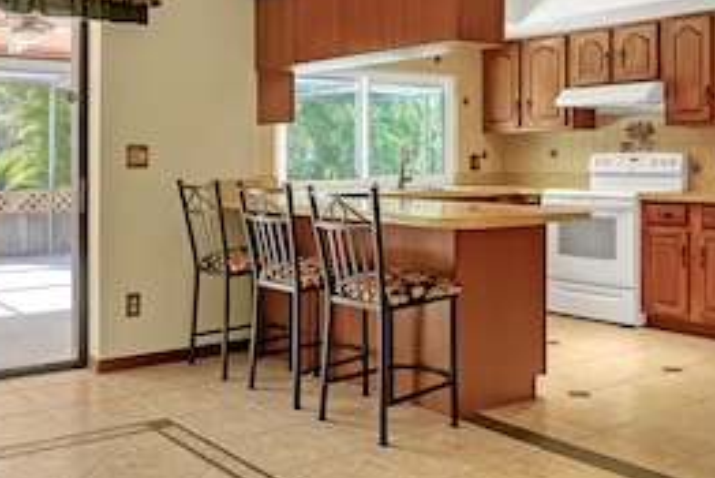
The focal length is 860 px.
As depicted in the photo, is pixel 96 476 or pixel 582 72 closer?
pixel 96 476

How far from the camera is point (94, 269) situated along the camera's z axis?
4.53m

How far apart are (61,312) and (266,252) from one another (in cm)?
227

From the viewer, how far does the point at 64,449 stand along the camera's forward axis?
11.1 ft

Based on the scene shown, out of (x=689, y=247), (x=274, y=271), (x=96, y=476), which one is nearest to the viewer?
(x=96, y=476)

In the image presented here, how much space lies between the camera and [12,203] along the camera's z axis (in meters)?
4.80

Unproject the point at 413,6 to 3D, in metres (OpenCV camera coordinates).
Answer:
(0.25, -1.10, 4.03)

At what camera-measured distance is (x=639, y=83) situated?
6.30 meters

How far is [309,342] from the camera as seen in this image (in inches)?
185

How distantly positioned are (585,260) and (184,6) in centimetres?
332

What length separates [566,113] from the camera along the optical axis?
685 cm

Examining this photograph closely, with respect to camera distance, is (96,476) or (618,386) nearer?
(96,476)

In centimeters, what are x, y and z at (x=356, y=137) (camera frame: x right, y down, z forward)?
(-3, -79, 666)

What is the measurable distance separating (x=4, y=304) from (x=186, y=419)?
2.81 metres

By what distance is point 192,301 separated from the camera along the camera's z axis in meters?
4.89

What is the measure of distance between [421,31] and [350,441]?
185 cm

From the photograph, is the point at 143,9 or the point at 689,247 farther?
the point at 689,247

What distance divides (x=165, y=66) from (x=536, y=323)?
2371 millimetres

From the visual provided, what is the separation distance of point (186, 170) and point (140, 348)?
102 centimetres

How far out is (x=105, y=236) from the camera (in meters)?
4.51

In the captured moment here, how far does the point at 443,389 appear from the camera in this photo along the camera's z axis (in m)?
4.09

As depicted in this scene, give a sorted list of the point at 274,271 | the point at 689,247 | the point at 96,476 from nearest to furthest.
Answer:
1. the point at 96,476
2. the point at 274,271
3. the point at 689,247

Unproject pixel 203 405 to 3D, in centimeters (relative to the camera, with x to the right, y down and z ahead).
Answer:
(-73, 77, 403)
